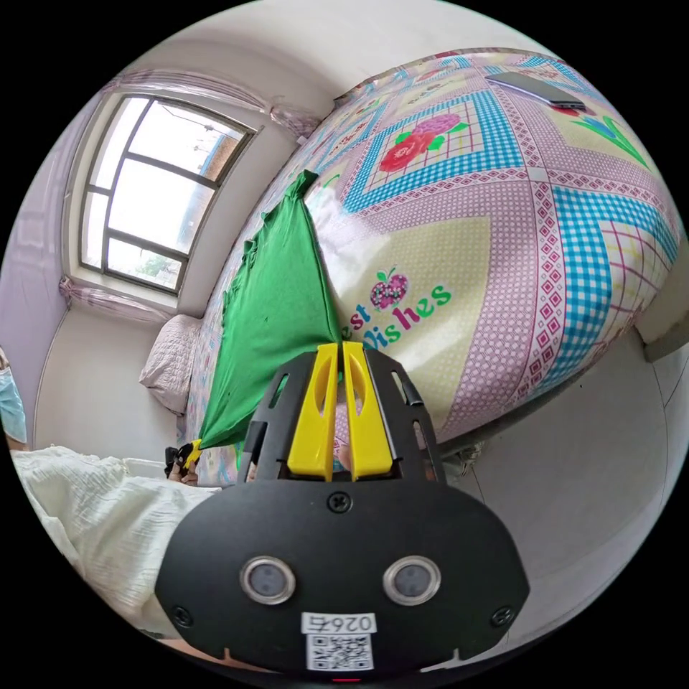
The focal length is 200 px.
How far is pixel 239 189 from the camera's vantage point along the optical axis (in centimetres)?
136.4

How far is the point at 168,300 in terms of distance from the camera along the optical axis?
2117 mm

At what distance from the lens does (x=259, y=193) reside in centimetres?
146.0

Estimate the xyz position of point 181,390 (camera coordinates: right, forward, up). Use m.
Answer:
(-1.914, 1.897, -0.460)

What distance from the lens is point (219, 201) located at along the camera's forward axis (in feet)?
4.569

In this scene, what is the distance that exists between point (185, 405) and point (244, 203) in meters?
2.310

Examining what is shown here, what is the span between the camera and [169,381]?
1837 mm

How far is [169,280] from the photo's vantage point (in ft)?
6.574

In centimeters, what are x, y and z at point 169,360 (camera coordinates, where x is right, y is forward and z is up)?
(-213.7, 192.2, -11.3)

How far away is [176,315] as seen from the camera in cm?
226.1

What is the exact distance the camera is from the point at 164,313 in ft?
7.040

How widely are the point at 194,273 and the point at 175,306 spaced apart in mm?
694

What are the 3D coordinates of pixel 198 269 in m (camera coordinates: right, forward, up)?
(-1.698, 1.874, 0.942)

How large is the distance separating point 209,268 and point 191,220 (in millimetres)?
606

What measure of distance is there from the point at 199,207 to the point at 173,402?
7.256 feet

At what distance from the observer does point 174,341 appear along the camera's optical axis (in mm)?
2045

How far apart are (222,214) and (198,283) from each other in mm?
927
